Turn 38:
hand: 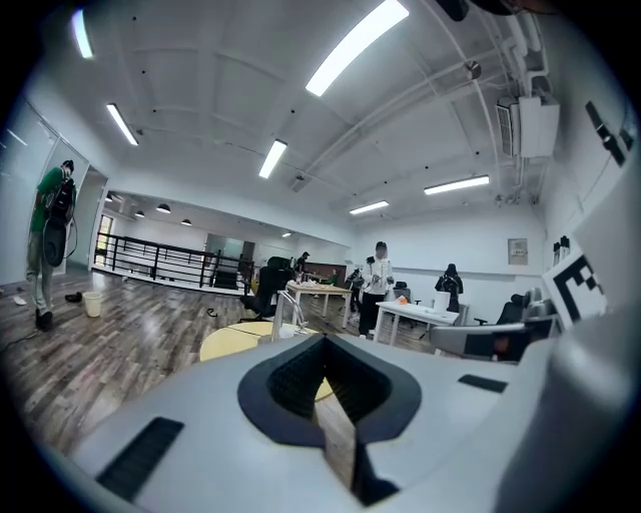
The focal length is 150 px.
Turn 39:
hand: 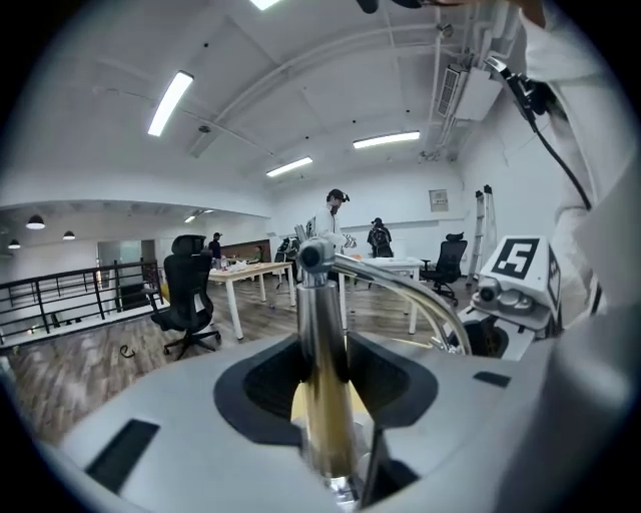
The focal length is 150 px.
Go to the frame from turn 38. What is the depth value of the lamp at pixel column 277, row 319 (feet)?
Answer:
1.9
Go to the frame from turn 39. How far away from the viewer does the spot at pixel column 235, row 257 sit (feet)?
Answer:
18.2
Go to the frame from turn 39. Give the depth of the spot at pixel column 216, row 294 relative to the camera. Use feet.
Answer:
10.9
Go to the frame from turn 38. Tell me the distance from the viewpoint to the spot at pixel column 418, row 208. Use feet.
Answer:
12.8
